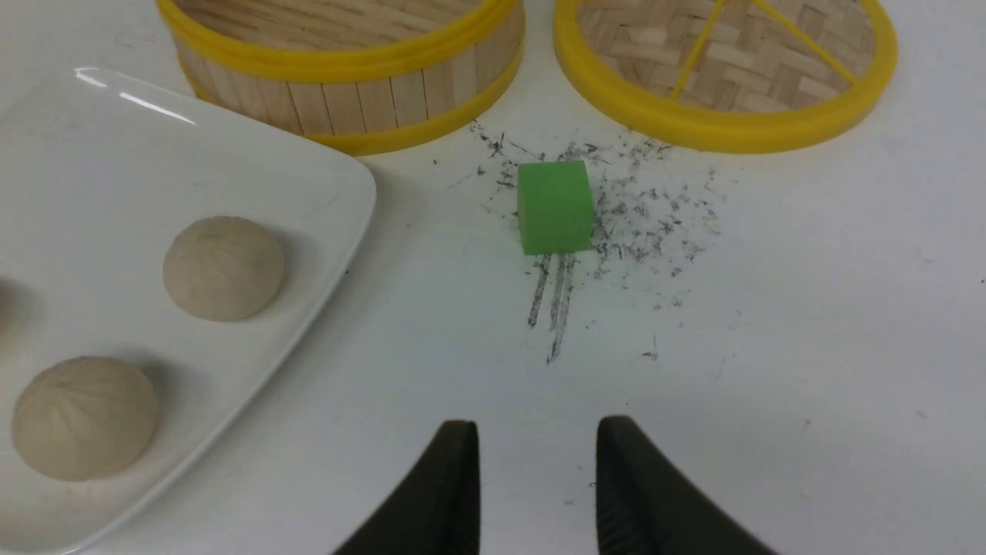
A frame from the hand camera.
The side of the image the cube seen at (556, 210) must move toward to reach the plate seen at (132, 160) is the left.
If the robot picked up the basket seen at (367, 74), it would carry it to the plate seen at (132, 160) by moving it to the left in the frame.
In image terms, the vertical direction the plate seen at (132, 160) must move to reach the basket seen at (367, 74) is up.
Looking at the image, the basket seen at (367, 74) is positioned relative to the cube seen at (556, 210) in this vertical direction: up.
